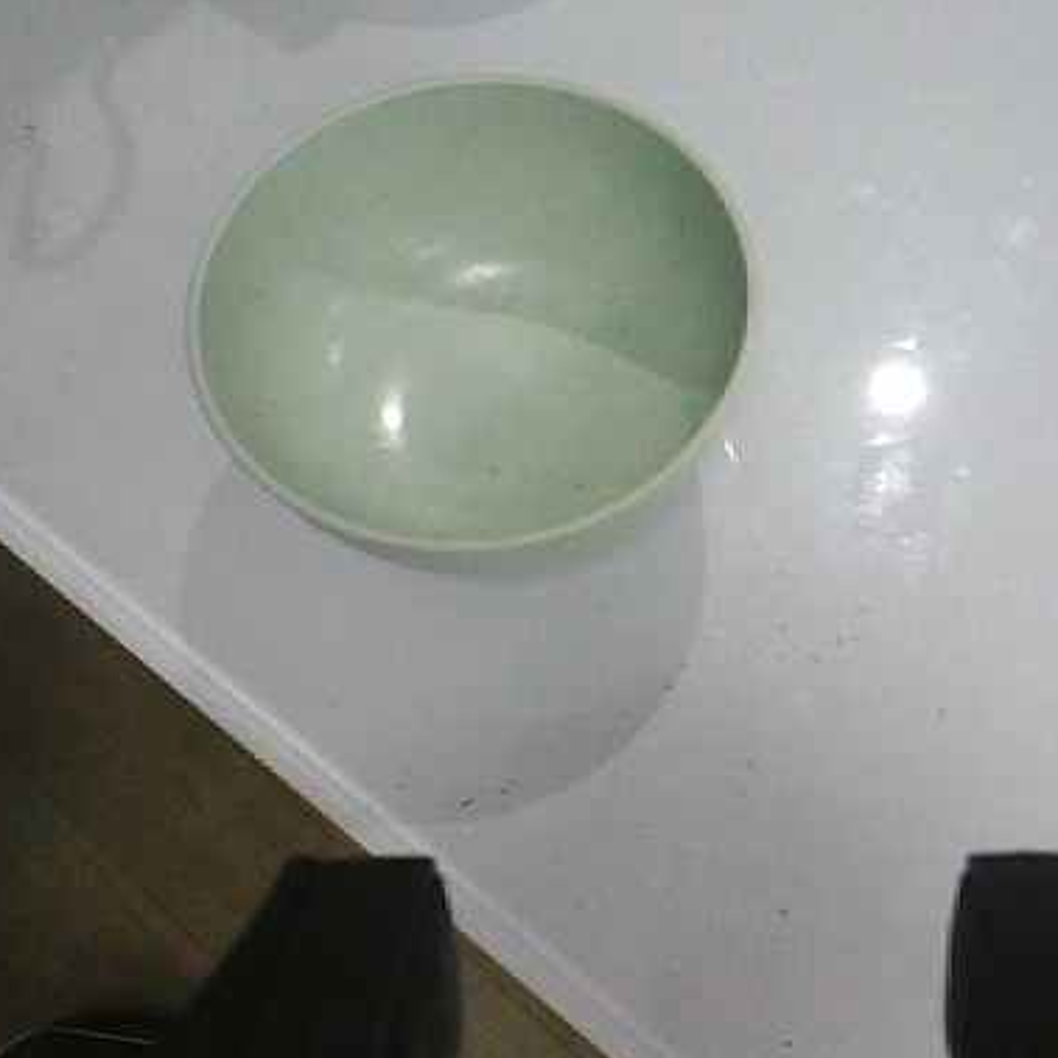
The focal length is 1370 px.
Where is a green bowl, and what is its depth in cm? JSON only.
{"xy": [471, 303], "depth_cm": 39.7}
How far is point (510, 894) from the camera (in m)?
0.331
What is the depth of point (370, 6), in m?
0.446
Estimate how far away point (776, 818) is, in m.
0.338
